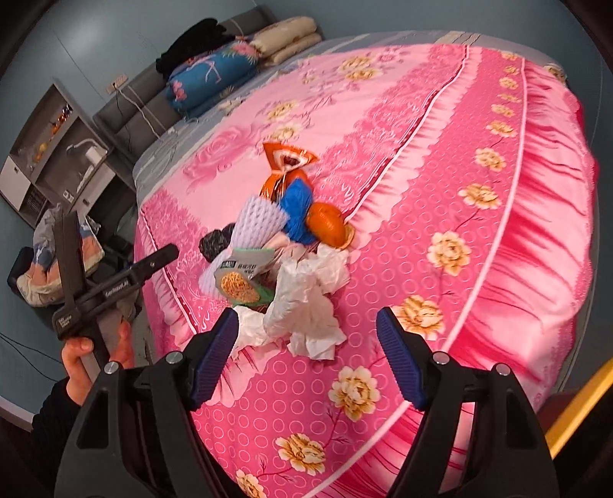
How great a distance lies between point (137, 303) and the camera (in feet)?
3.870

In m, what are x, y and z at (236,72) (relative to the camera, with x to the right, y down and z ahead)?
(-0.456, -1.120, 1.131)

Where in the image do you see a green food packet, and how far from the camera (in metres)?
(245, 279), 0.229 metres

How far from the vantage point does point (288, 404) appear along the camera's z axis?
7.67 inches

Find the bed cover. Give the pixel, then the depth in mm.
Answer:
(459,191), 244 mm

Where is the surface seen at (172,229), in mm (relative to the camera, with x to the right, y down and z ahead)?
(-321, -47, 493)

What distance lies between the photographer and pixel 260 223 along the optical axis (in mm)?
263

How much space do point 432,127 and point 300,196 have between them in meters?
0.262

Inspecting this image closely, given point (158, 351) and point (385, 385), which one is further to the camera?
point (158, 351)

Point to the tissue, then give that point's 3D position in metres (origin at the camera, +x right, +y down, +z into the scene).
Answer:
[310,306], at (0.002, 0.052, 0.210)

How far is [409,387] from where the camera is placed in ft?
0.240

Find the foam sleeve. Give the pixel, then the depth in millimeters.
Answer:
(252,229), 264 millimeters

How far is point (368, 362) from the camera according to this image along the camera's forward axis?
0.193 m

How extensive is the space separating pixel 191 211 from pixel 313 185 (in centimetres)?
31.2

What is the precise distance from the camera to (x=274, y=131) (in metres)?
0.549

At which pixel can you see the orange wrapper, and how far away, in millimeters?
(287, 168), 333 millimeters

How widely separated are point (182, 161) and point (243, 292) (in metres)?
0.799

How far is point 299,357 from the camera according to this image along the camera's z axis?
0.223 m

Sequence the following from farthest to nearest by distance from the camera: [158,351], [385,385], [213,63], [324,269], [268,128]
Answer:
[213,63], [268,128], [158,351], [324,269], [385,385]

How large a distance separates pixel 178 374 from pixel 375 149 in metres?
0.384

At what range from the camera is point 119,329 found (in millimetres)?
177

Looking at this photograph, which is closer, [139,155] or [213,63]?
[213,63]
